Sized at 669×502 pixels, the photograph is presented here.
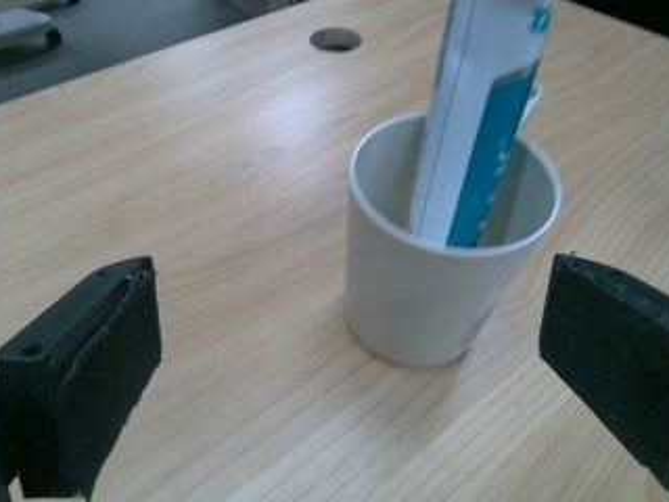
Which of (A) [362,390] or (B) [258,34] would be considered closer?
(A) [362,390]

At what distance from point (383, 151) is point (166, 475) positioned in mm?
166

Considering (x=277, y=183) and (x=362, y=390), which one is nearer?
(x=362, y=390)

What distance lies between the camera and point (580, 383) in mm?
89

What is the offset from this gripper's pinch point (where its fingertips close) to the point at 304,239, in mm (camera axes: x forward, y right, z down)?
(162, -20, -14)

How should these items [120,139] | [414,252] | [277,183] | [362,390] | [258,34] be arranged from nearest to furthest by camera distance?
[414,252] → [362,390] → [277,183] → [120,139] → [258,34]

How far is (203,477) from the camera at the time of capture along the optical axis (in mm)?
189

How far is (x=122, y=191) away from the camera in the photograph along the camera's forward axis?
29.5 centimetres

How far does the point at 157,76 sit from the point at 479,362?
345 mm

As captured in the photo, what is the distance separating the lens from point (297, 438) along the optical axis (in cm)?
20.2

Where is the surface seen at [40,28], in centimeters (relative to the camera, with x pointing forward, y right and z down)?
(153.5, -104.9, -79.6)

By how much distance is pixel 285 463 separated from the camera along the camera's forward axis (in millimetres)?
195

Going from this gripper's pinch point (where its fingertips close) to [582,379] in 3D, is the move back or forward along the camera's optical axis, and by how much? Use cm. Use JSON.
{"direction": "back", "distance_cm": 2.5}

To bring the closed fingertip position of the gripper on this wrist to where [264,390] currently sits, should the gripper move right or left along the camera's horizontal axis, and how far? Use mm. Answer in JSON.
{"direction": "left", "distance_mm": 35}

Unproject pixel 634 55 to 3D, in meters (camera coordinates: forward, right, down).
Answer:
(0.428, 0.270, -0.177)

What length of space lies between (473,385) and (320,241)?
0.380 feet

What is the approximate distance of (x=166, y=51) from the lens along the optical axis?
0.414 metres

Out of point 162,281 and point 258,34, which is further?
point 258,34

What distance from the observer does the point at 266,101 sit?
367 millimetres

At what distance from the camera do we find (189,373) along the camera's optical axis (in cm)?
21.8

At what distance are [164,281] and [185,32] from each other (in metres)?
1.764

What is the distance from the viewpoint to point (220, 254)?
26.6 cm

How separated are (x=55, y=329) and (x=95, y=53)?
6.210ft

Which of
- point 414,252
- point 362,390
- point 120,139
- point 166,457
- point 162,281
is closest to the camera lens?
point 414,252

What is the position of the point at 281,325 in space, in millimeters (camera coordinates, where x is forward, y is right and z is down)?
(237, -28, 39)

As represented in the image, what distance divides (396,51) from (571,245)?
0.247 metres

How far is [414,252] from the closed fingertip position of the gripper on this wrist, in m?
0.048
